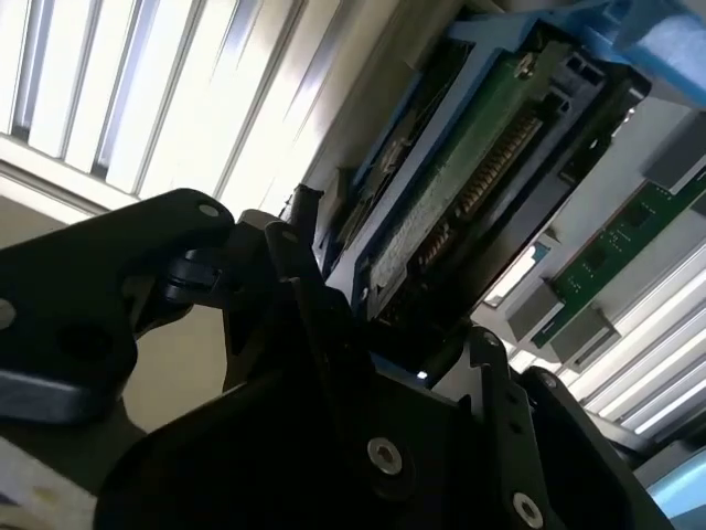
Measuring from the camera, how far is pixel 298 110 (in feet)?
0.710

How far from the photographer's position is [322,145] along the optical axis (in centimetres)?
22.5

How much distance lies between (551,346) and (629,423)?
0.125 m

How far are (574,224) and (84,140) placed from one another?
0.266 meters

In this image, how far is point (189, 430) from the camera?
0.061 m

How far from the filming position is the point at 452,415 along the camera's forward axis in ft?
0.283

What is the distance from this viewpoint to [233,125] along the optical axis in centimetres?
22.0

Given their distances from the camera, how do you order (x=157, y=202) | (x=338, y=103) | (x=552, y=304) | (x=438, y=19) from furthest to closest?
1. (x=552, y=304)
2. (x=338, y=103)
3. (x=438, y=19)
4. (x=157, y=202)

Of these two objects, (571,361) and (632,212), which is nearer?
(632,212)

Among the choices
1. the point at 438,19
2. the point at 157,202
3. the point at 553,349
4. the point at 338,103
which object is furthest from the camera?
the point at 553,349

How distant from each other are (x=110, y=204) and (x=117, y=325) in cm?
20.8

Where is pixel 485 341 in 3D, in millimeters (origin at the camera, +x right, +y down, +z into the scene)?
(34, 19, 113)

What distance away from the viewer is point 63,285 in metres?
0.067

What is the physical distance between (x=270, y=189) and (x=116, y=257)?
0.168 meters

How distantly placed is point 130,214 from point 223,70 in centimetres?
14.7

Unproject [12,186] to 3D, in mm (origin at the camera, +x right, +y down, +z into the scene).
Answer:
(-186, -45, 236)

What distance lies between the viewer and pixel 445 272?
0.100 m

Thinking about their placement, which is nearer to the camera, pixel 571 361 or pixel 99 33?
pixel 99 33

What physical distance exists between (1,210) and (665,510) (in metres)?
0.488

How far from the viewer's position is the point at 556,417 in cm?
10.0

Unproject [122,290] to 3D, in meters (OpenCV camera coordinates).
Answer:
(-0.039, 0.004, 0.074)

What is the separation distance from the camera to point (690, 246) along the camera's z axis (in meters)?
0.254

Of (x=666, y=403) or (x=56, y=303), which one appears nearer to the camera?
(x=56, y=303)
